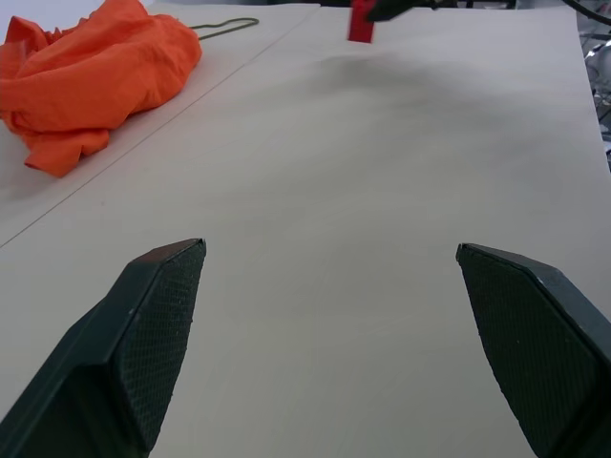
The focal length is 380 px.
**Question:** The point at (134,90) closer than the point at (610,323)?
**Answer:** no

**Question:** I'm checking: the point at (8,207) further than 60 centimeters from the camera?
**Answer:** no

**Question:** Say which is nearer to the lens: the point at (31,160) or the point at (165,271).
**Answer:** the point at (165,271)

**Question:** How far does the camera sit from the point at (156,408)?
**Answer:** 7.0 centimeters

